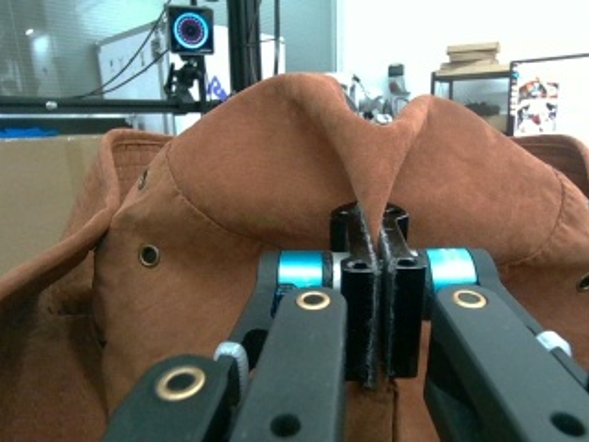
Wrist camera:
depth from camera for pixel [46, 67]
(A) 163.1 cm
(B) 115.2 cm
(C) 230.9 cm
C

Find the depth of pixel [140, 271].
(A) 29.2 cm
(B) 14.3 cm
B

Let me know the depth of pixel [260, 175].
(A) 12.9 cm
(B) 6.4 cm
A

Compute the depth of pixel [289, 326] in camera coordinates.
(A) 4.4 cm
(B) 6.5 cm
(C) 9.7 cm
B

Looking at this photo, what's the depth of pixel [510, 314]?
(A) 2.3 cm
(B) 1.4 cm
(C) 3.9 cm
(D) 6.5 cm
D

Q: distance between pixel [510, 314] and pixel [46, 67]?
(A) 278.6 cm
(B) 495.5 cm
A

